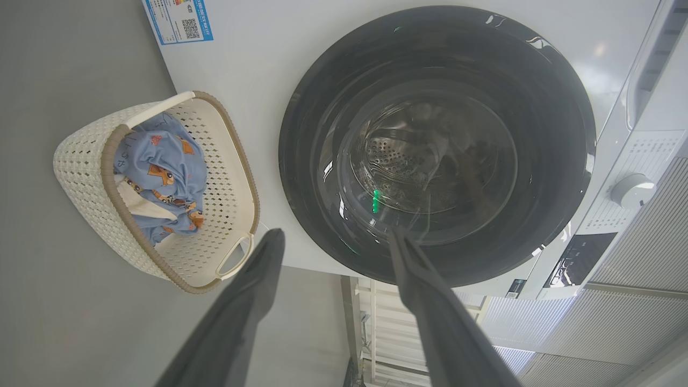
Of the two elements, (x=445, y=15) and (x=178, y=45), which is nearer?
(x=445, y=15)

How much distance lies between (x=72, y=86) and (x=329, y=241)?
0.463m

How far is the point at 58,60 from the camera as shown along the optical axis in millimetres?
308

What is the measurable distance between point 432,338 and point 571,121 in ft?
1.337

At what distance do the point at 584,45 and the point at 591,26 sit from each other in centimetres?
2.2

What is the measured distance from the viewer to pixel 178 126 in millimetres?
435

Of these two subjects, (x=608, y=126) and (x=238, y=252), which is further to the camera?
(x=238, y=252)

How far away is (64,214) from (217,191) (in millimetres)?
235

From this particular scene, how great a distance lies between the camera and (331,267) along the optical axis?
0.638 metres

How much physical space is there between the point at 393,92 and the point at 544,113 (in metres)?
0.204

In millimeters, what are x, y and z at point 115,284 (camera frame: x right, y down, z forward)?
(-352, 151, 399)

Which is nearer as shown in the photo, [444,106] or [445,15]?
[445,15]

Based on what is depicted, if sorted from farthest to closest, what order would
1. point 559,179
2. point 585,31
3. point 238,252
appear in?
point 238,252, point 559,179, point 585,31

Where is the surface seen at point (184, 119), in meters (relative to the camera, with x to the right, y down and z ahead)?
(-0.265, -0.113, 0.441)

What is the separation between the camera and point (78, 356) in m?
0.344

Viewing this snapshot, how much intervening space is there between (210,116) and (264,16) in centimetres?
17.7

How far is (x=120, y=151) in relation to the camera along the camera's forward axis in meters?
0.343

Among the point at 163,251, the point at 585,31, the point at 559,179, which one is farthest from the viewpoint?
the point at 163,251

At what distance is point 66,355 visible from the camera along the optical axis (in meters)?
0.330

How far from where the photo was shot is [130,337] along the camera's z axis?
42.6 centimetres

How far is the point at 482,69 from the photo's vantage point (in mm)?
341

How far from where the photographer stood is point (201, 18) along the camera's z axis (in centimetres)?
37.8

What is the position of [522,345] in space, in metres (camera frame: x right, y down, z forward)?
(1.272, 1.124, 1.833)
